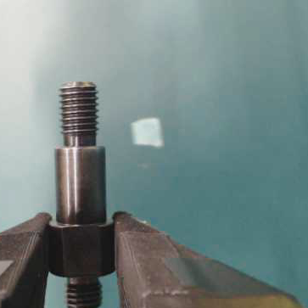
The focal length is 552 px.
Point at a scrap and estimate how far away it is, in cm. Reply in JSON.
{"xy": [148, 130], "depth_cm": 24.8}
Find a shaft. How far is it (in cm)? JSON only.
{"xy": [80, 183], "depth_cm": 15.4}
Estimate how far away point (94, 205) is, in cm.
15.5
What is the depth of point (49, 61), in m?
0.260
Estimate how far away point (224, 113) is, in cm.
24.7
